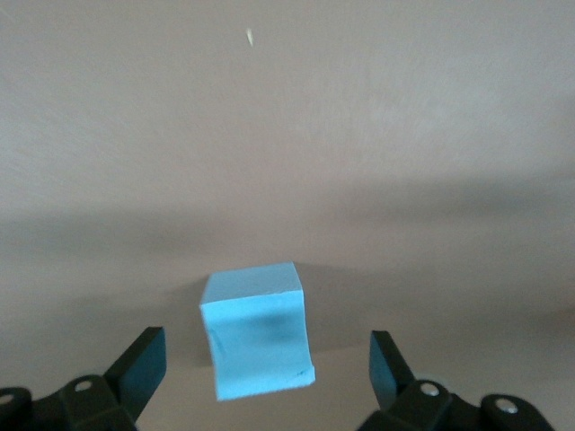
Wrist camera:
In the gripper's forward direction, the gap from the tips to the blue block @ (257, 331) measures 0.028 m.
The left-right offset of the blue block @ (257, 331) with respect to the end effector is 0.008 m left.
